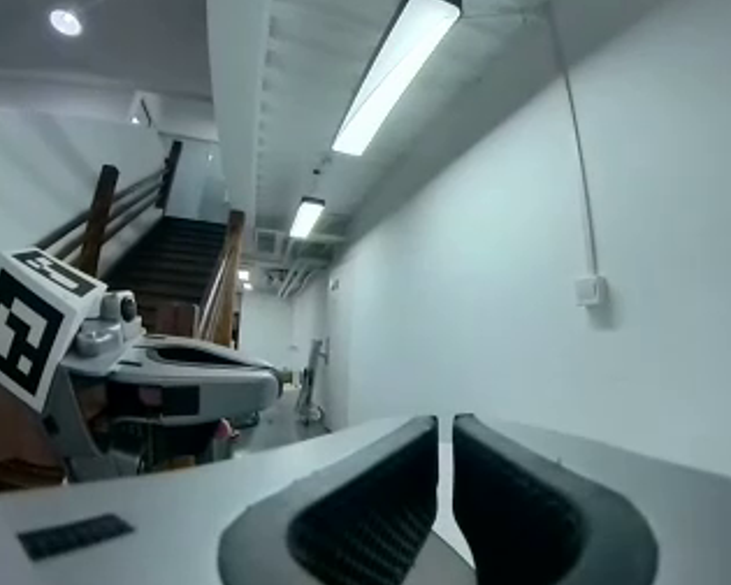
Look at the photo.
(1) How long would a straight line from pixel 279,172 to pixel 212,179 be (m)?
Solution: 3.11
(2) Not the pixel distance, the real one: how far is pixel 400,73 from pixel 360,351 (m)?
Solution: 2.48
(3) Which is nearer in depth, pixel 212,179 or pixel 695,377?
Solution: pixel 695,377
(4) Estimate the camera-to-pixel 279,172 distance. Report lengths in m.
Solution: 3.10
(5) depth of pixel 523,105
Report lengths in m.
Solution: 1.26
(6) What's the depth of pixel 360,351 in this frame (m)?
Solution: 3.27
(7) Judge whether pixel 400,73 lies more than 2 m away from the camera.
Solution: nope
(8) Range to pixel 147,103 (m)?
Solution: 5.51
